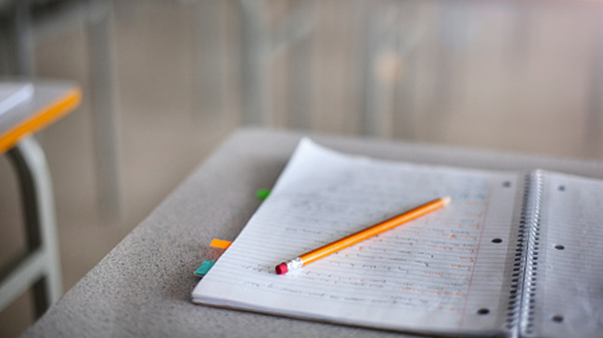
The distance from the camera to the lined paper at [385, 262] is 72.4 centimeters.
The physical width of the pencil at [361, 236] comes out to 0.7 centimeters.
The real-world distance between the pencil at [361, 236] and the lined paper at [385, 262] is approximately 3.6 centimeters.
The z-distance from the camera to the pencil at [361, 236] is 75.2 centimeters.
